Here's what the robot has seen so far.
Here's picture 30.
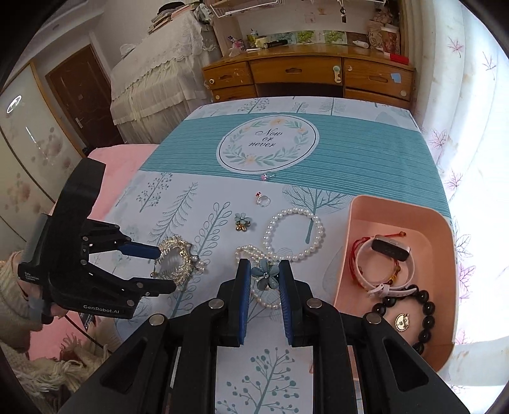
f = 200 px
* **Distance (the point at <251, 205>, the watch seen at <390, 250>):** 18.8 centimetres
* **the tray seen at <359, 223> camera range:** 21.6 centimetres
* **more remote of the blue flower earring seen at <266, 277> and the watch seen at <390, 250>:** The watch
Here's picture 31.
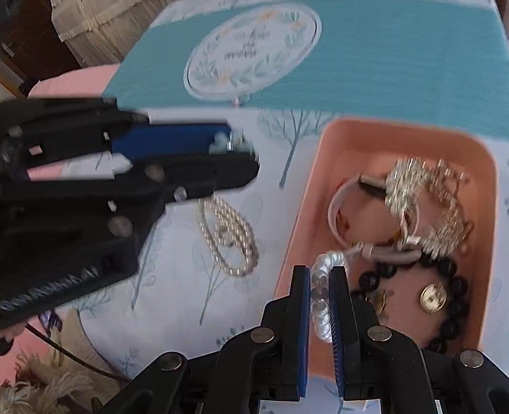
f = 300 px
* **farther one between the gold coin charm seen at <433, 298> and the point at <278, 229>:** The point at <278, 229>
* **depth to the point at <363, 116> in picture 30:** 35.3 centimetres
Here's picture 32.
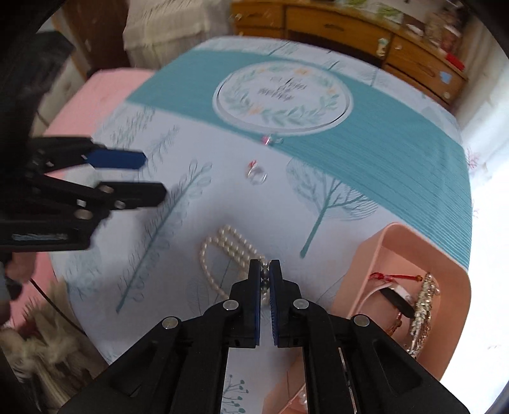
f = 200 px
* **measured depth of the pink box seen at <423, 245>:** 11.3 centimetres
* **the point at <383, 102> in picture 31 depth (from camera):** 25.5 centimetres
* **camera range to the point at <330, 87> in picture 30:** 76.5 centimetres
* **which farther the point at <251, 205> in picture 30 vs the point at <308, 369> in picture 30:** The point at <251, 205> in picture 30
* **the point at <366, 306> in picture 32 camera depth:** 13.6 centimetres
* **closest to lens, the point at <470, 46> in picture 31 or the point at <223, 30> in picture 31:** The point at <470, 46> in picture 31
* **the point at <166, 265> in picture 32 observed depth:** 16.4 centimetres
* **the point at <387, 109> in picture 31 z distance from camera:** 25.0 centimetres
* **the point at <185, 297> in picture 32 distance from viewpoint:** 15.3 centimetres
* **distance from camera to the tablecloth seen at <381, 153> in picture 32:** 19.0 centimetres
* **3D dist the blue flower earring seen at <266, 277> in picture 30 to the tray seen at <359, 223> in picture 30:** 15.0 centimetres
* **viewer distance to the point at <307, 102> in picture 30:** 43.3 centimetres
